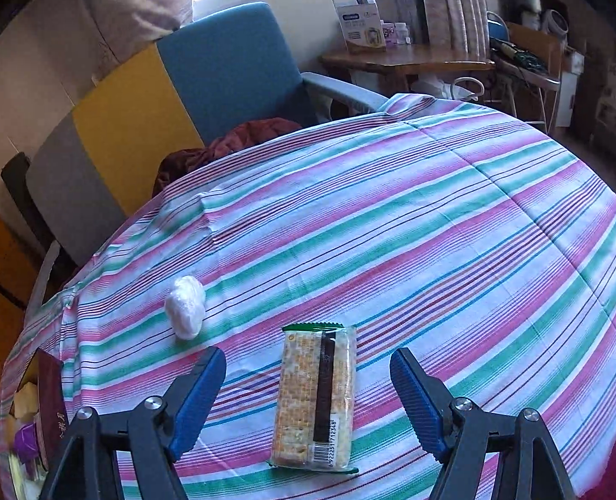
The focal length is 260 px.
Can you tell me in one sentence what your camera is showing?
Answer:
My two gripper fingers are over a table with a striped cloth, which holds a clear packet of what look like crackers, a small white bundle and a box at the left edge, with a chair and a smaller wooden table behind.
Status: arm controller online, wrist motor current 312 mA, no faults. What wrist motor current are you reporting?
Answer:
My wrist motor current is 312 mA.
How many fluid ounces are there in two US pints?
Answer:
32 US fluid ounces
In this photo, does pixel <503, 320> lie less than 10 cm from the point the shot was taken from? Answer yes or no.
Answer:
No
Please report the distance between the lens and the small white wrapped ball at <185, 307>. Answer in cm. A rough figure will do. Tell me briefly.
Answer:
Maybe 20 cm.
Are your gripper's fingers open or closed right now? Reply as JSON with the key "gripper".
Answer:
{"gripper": "open"}
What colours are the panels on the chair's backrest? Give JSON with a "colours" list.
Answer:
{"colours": ["blue", "yellow", "grey"]}
